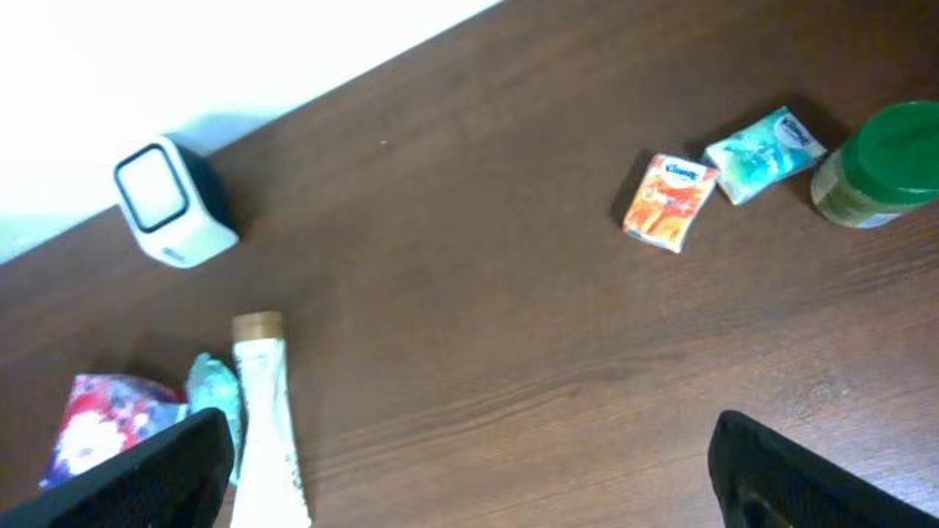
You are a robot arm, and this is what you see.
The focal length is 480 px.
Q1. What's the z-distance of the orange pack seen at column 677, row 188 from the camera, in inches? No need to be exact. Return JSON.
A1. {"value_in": 16}

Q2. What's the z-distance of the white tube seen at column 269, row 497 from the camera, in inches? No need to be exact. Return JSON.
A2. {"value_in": 17}

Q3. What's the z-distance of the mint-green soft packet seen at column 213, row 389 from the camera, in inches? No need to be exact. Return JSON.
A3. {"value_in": 18}

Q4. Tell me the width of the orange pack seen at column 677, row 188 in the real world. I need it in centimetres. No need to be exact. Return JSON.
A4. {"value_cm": 5}

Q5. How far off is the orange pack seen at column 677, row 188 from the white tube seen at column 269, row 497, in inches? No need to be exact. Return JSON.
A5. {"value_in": 18}

